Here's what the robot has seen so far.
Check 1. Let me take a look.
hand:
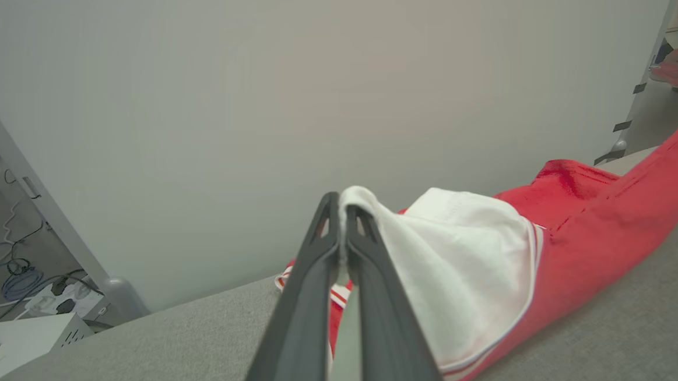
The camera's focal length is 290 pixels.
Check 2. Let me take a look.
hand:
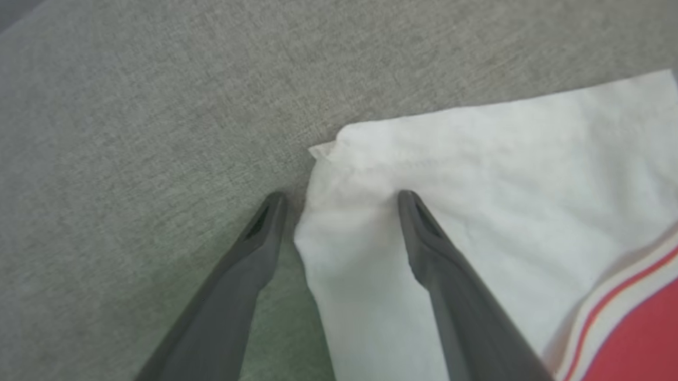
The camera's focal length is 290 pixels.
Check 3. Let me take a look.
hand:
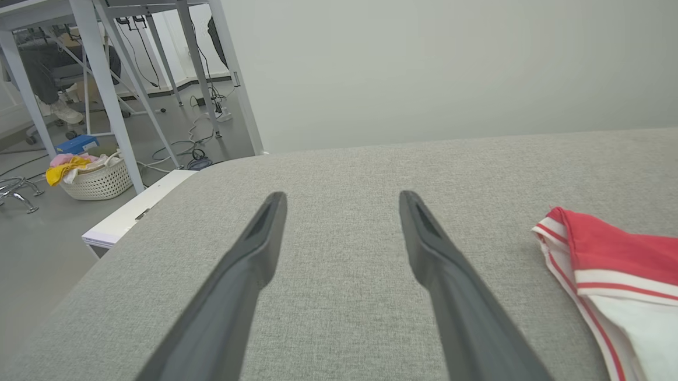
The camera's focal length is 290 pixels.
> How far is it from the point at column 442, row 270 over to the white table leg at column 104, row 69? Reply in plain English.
Straight-line distance, the point at column 442, row 270 to the white table leg at column 104, row 69: 1182 mm.
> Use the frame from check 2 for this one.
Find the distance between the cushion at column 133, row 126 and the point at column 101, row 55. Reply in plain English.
The straight-line distance between the cushion at column 133, row 126 and the point at column 101, row 55 is 26 mm.
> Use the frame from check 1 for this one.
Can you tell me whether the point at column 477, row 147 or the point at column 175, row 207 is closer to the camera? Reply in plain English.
Of the point at column 477, row 147 and the point at column 175, row 207, the shallower in depth is the point at column 175, row 207.
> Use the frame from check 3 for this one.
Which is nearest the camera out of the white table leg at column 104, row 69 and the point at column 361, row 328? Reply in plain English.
Depth-wise, of the white table leg at column 104, row 69 and the point at column 361, row 328, the nearer is the point at column 361, row 328.
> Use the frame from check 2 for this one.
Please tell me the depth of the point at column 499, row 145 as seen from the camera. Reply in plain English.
In camera coordinates, the point at column 499, row 145 has a depth of 93 mm.
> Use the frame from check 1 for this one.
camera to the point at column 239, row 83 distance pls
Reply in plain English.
The point at column 239, row 83 is at a depth of 384 mm.
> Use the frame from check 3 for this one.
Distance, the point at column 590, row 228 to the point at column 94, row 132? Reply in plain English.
The point at column 590, row 228 and the point at column 94, row 132 are 2799 mm apart.
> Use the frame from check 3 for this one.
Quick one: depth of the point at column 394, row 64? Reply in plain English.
The camera is separated from the point at column 394, row 64 by 601 mm.
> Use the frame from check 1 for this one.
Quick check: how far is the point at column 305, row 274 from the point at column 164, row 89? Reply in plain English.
The point at column 164, row 89 lies at a distance from the point at column 305, row 274 of about 398 mm.
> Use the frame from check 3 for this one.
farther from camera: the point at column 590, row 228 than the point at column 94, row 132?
No.
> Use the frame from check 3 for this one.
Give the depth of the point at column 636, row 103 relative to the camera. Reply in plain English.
The image puts the point at column 636, row 103 at a depth of 581 mm.
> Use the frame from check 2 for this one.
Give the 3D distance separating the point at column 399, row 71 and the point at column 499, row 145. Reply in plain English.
In the real scene, the point at column 399, row 71 and the point at column 499, row 145 are separated by 41 mm, point to point.
